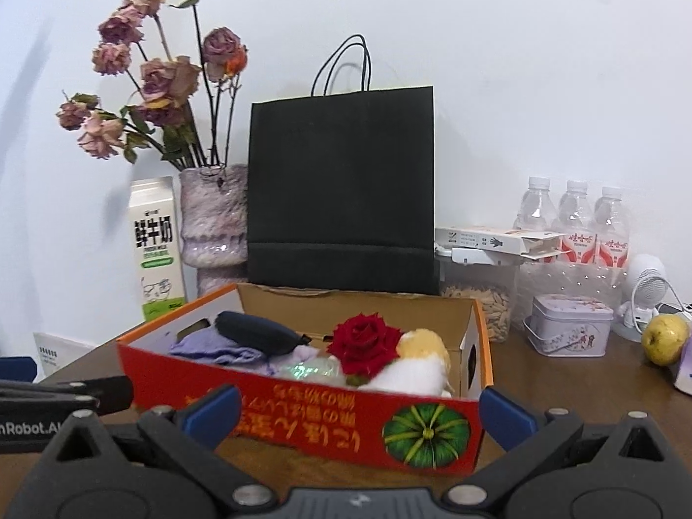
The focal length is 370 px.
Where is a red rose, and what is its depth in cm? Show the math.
Location: (364, 342)
Edge pixels: (340, 363), (386, 325)
Apparent size = sqrt((386 - 340)**2 + (363 - 325)**2) = 60 px
Actual size ~ 4.9 cm
Distance from the camera = focal length * actual size / apparent size = 370 * 4.9 / 60 = 30.2 cm
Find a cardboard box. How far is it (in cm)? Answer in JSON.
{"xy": [334, 423], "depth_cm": 24.6}
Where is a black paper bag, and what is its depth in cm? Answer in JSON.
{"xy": [339, 169], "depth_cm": 43.8}
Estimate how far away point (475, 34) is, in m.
0.436
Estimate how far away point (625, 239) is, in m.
0.435
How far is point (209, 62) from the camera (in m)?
0.356
